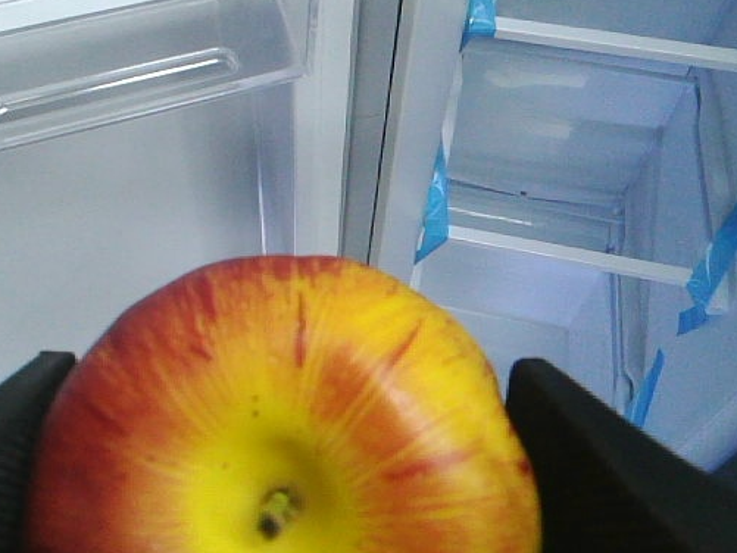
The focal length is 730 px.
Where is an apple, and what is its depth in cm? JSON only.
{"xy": [284, 433], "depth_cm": 9.0}
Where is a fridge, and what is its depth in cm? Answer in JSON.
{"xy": [97, 96], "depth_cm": 23.7}
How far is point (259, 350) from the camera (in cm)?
9.3
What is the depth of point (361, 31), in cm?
36.3
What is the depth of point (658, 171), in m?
0.969
